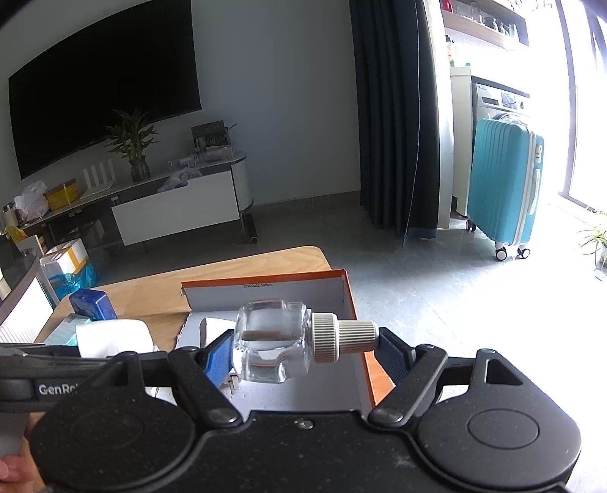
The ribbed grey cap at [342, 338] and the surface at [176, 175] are 129.9 centimetres apart.
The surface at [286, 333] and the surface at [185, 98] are 160.6 centimetres apart.
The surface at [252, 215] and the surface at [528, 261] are 160.8 centimetres apart.
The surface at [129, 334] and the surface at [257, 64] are 161.3 centimetres apart.
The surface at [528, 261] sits 107.2 centimetres from the camera.
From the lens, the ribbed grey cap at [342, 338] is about 12.2 centimetres away.
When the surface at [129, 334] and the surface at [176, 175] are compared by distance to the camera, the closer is the surface at [129, 334].
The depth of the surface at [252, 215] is 174.8 centimetres.
